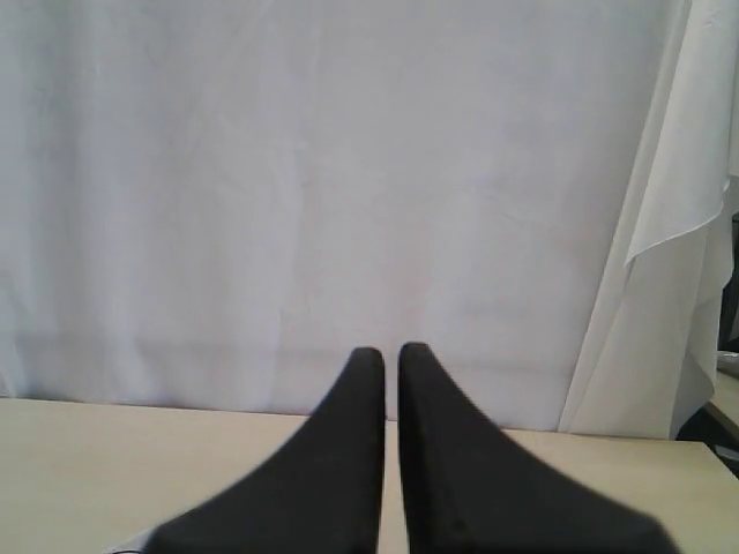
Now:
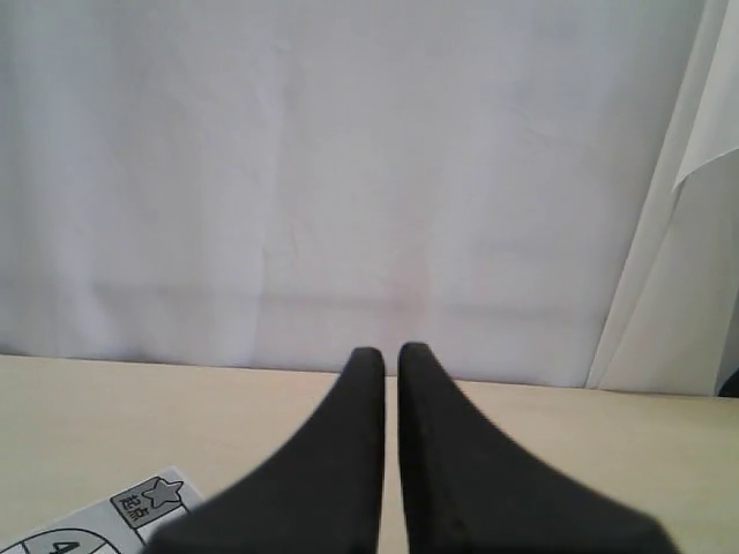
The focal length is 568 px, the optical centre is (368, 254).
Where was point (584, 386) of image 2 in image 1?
[556, 430]
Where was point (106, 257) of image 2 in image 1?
[148, 318]
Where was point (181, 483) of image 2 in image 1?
hidden
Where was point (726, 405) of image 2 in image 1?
[682, 448]
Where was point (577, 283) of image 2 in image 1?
[548, 342]
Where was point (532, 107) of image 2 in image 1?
[506, 198]
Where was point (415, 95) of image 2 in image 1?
[409, 187]
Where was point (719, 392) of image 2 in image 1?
[676, 437]
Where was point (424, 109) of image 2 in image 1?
[416, 198]
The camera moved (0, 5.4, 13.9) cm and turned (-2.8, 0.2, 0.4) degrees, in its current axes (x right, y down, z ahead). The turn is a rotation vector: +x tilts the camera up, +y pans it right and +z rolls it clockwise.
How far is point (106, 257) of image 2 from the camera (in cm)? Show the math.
In image 1: (148, 318)
Lens distortion: small
Without the rotation = (148, 318) rotated by (2.8, -0.2, -0.4) degrees = (147, 292)
Disparity in x = 147 - 106 = 41 px
Pixels from centre = 147 - 368 = -221 px
Depth = (focal length × move right - pixels from centre × move ahead) / disparity = (568 × 0 - (-221) × 13.9) / 41 = (0 - (-3071.9)) / 41 = 3071.9 / 41 = 74.9 cm
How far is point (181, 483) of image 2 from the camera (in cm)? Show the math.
In image 1: hidden, so can't triangulate
Depth by eye ≈ 58.1 cm
